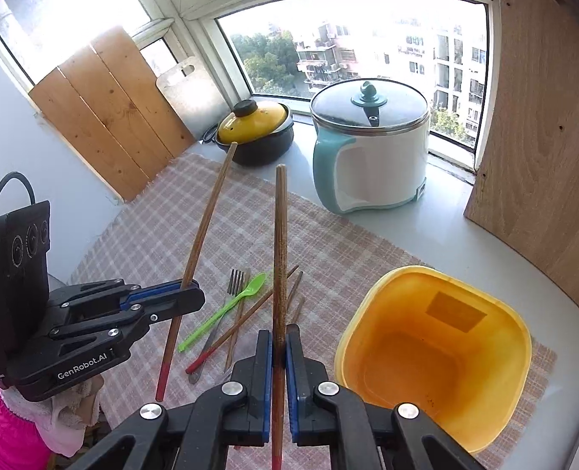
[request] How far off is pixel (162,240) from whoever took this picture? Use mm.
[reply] 487
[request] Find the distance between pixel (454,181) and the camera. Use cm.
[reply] 38.7
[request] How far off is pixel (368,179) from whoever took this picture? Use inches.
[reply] 13.2
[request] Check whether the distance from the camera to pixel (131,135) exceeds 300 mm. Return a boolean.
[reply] True
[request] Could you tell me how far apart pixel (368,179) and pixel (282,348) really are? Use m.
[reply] 0.282
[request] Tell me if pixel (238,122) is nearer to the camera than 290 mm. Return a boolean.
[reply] False
